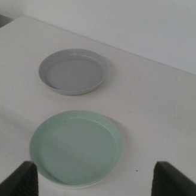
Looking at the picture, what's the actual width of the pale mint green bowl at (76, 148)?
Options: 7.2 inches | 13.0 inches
7.2 inches

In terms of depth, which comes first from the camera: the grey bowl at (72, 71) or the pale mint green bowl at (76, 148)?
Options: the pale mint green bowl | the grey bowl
the pale mint green bowl

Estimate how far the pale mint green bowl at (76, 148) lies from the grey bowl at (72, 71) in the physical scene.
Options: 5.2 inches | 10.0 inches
10.0 inches

